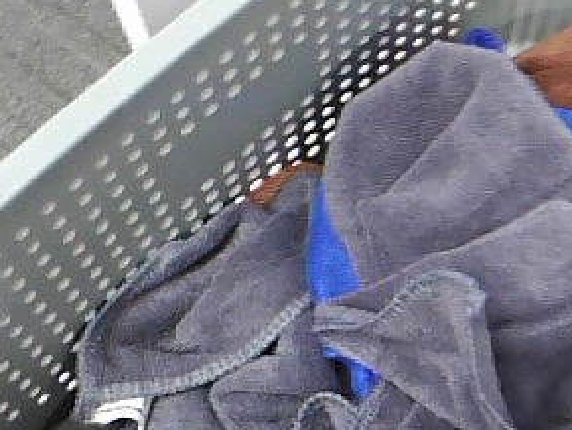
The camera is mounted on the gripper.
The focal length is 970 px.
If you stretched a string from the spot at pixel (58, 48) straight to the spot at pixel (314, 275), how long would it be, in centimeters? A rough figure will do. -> 112 centimeters
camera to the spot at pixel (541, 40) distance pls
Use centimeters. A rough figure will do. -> 46 centimeters
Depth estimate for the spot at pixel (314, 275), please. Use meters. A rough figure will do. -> 0.35 meters
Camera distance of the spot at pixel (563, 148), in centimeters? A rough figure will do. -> 32 centimeters
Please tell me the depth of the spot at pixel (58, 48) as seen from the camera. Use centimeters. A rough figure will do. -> 139 centimeters
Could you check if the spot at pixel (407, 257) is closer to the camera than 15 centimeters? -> no
